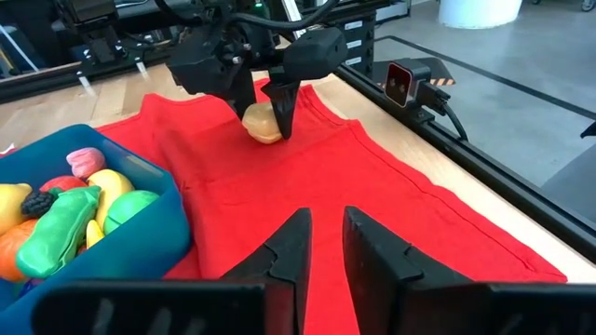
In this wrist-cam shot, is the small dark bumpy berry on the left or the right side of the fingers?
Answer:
Left.
